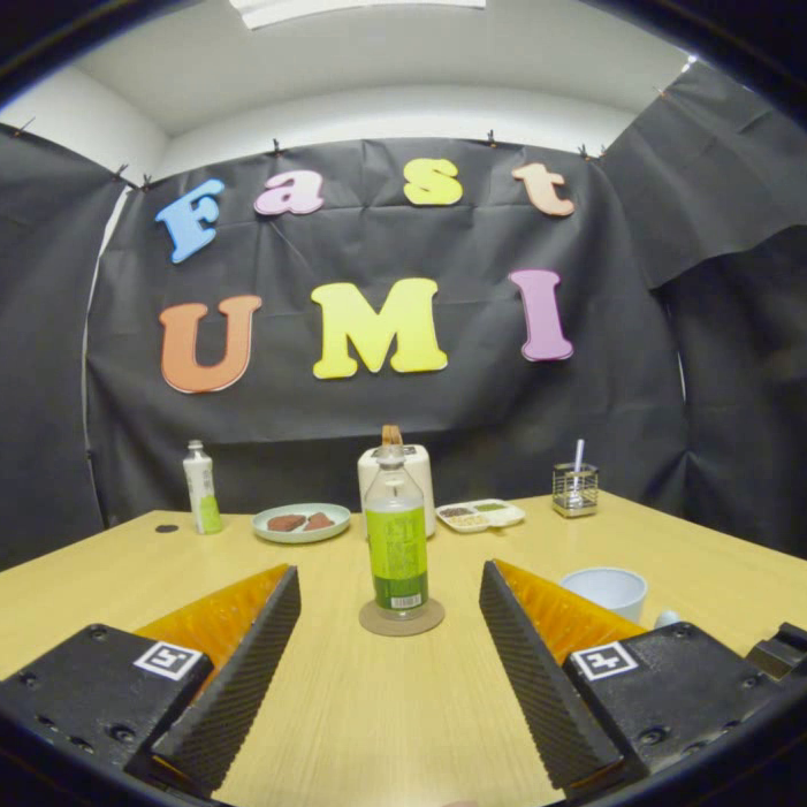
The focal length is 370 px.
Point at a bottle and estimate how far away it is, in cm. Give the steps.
Position in the image: (393, 504)
Edge pixels: (367, 533), (423, 530)
Span in pixels = √((423 - 367)² + (533 - 530)²) = 56 px
True span ≈ 5.6 cm
Distance = focal length · true span / span in pixels = 370 · 5.6 / 56 = 37.0 cm
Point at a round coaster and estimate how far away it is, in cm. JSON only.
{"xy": [378, 623], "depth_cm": 33.1}
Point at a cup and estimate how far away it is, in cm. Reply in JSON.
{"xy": [608, 585], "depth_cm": 23.4}
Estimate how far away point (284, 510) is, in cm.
77.2
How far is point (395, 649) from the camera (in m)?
0.278
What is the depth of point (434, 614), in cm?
34.5
